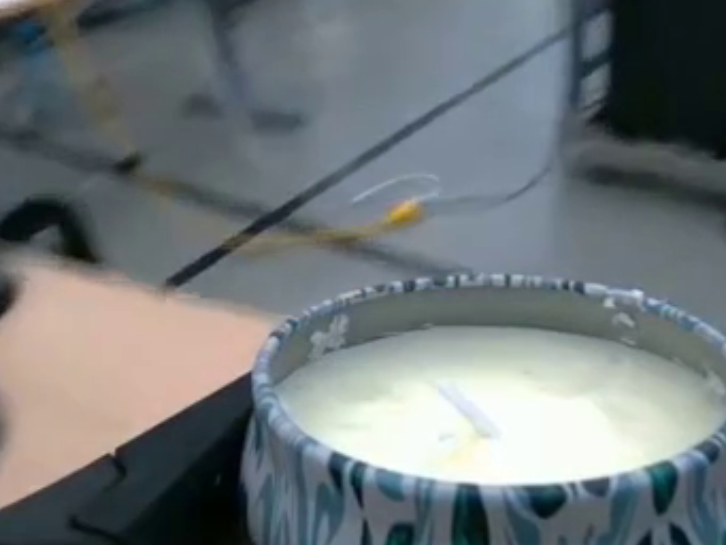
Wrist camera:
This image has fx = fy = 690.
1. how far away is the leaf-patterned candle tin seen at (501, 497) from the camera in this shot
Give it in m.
0.063
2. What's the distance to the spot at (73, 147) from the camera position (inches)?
122.3
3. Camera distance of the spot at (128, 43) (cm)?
431.8
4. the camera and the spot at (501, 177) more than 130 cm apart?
yes
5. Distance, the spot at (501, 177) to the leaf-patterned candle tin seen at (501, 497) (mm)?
2452
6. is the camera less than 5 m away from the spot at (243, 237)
yes
